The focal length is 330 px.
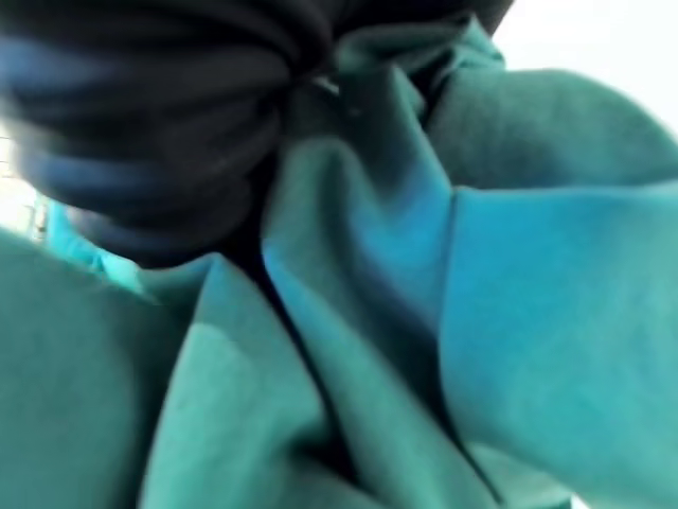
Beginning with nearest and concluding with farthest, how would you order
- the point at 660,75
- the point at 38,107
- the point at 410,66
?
the point at 38,107
the point at 410,66
the point at 660,75

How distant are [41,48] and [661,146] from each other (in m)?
0.10

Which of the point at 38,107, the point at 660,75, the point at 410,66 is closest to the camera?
the point at 38,107

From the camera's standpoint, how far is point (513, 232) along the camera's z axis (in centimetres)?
5.7

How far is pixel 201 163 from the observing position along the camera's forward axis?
5.8 centimetres

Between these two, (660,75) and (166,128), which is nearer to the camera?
(166,128)

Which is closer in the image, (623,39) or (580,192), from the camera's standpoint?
(580,192)

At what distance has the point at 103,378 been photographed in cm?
5.5

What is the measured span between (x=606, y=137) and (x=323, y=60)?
0.06 metres

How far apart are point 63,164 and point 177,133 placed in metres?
0.02

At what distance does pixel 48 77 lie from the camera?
0.154ft

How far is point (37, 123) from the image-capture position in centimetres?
5.2

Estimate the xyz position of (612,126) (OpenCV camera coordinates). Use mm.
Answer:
(56, -27, 63)

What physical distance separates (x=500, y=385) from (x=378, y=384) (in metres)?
0.02

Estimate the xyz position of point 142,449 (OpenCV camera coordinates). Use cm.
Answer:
(-2.8, 2.8, 5.2)

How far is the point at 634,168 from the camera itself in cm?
6.1

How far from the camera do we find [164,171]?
0.185 ft

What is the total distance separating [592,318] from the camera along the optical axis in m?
0.05

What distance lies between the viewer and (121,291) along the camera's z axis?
0.216 feet

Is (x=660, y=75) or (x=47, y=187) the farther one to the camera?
(x=660, y=75)

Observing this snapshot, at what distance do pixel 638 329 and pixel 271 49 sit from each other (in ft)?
0.24

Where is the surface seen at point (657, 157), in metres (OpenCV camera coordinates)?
(0.061, -0.021, 0.060)

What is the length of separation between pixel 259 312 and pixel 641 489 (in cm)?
7.0
